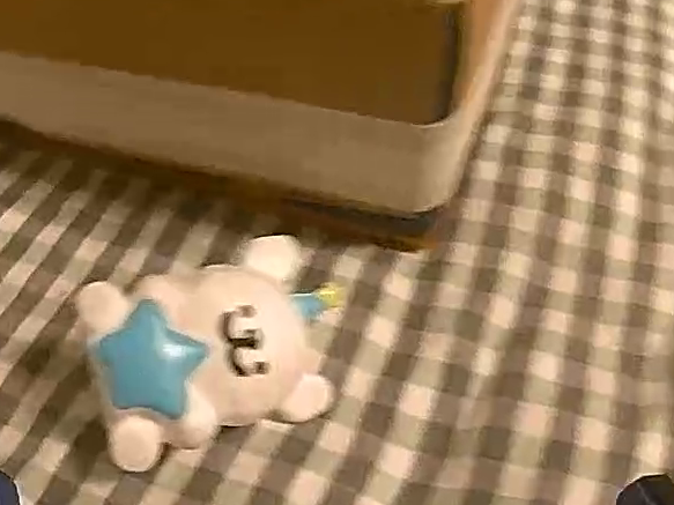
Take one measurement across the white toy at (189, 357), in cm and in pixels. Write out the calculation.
Real size ≈ 5.9 cm
Edge pixels: (96, 383), (308, 325)
Apparent size = √((308 − 96)² + (383 − 325)²) = 220 px
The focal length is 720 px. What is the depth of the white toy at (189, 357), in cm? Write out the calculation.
Distance from the camera = focal length × real size / apparent size = 720 × 5.9 / 220 = 19.3 cm
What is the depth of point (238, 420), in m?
0.188
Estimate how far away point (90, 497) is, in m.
0.190
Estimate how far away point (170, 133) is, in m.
0.232
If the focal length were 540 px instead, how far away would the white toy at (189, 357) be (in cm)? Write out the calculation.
Distance from the camera = focal length × real size / apparent size = 540 × 5.9 / 220 = 14.5 cm
